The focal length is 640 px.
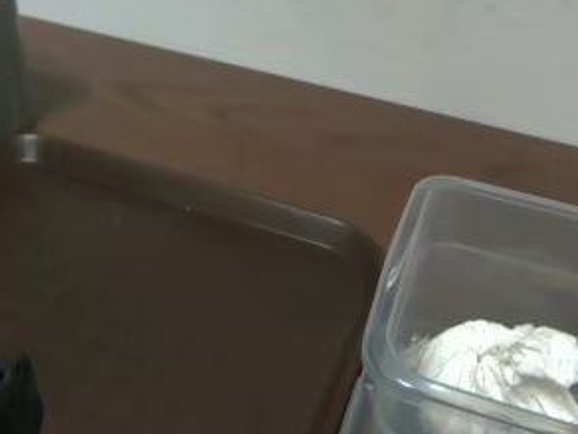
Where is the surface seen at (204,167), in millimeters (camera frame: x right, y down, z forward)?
(-61, -37, 481)

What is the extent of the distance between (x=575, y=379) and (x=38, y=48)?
0.565m

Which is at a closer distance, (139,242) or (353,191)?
(139,242)

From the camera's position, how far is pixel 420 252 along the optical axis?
27.2cm

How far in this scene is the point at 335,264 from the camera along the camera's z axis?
1.299 ft

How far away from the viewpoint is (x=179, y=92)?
0.584m

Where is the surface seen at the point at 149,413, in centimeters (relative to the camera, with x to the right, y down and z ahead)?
(-6.1, 8.6, 29.8)

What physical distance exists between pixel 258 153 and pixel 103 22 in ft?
0.935

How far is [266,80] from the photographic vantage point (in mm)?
623

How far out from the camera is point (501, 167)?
0.522 metres

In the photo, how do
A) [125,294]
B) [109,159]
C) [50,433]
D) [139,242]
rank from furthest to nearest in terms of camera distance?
[109,159], [139,242], [125,294], [50,433]

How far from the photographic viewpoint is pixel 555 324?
31.1 centimetres

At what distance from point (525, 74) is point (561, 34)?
0.046 meters

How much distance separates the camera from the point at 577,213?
0.912ft

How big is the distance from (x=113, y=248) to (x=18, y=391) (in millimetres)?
304

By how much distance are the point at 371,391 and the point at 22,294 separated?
214mm

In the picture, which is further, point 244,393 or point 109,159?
point 109,159

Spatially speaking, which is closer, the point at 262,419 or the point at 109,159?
the point at 262,419

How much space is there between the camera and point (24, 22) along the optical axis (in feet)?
2.246

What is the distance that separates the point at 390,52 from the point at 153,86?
22.0 cm

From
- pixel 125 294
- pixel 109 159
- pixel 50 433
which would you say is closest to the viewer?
pixel 50 433

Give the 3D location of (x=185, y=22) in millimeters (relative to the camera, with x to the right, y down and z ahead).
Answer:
(-103, -195, 645)

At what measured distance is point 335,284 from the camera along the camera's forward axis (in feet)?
1.248
